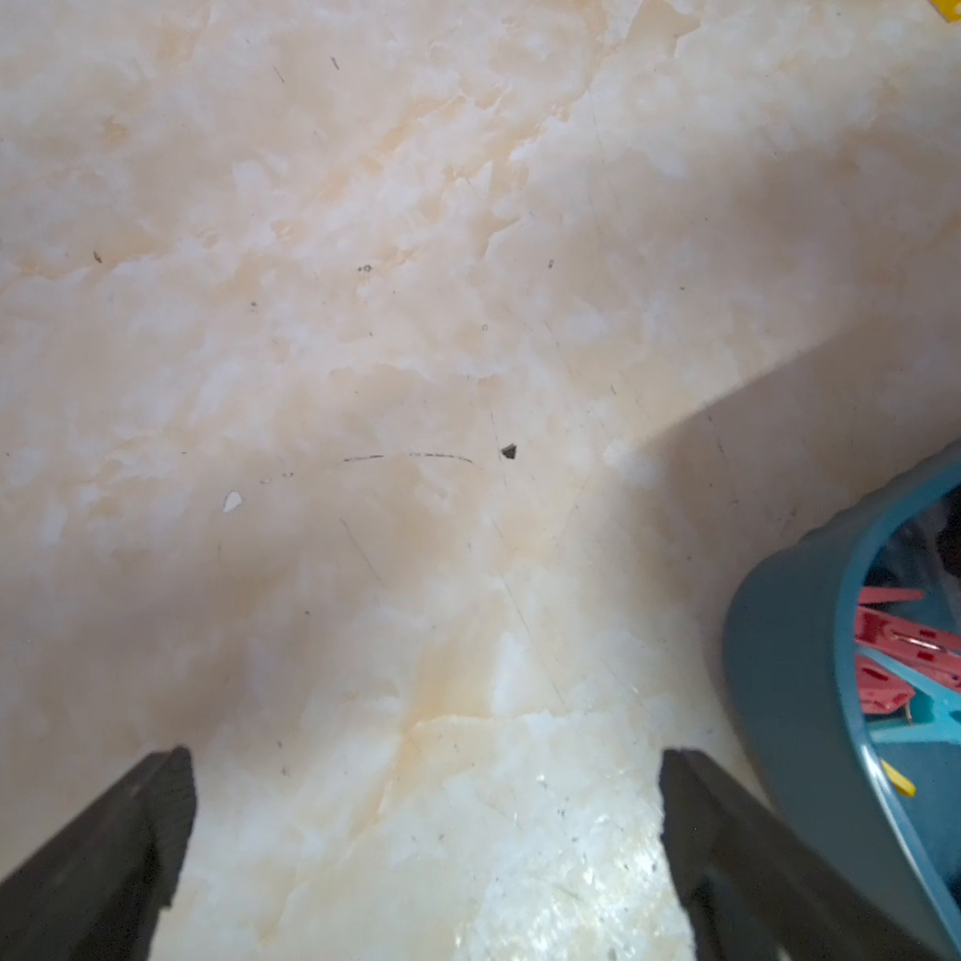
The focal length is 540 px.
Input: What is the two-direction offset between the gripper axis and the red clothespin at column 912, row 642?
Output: Right by 6.9 in, down by 1.9 in.
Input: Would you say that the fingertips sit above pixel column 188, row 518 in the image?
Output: Nope.
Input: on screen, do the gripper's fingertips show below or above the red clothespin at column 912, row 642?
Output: Below.
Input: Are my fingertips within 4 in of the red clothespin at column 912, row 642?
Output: Nope.
